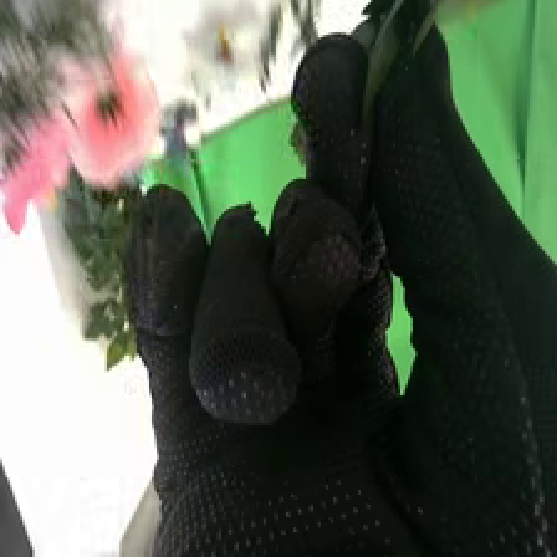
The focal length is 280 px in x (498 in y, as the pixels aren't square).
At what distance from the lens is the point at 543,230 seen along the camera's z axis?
1083 millimetres

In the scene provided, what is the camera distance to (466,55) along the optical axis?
3.431ft

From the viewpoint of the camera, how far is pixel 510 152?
3.560ft

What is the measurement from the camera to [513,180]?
1085mm

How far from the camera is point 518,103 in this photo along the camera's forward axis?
42.25 inches

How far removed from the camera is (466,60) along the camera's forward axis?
1047 millimetres

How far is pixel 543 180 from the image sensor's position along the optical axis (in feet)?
3.525

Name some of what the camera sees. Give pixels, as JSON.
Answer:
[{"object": "thin green stem", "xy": [379, 68]}]
